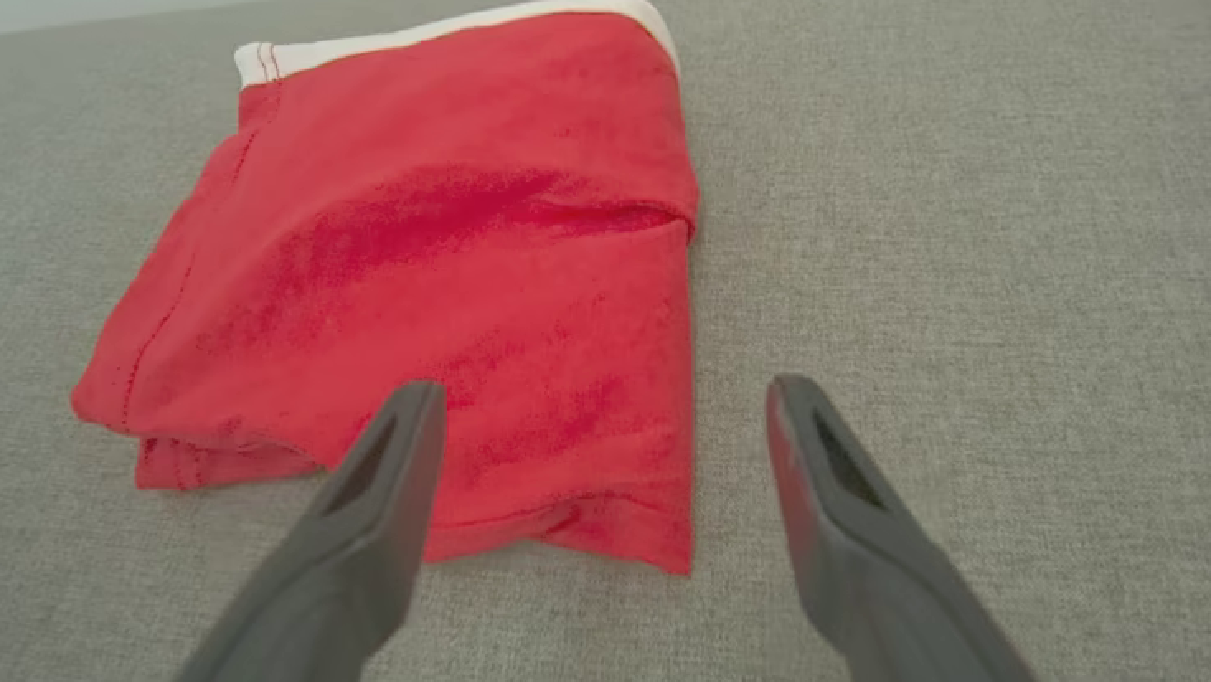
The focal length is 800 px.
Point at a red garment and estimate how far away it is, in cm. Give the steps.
Pixel: (429, 230)
Opposite edges: (140, 272), (687, 282)
Span in pixels = sqrt((687 - 140)**2 + (282 - 272)**2) = 547 px
Actual span ~ 16.3 cm
Depth = focal length * actual span / span in pixels = 800 * 16.3 / 547 = 23.8 cm
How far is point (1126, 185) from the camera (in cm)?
24.0
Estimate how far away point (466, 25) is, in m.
0.26
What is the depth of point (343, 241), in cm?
22.3
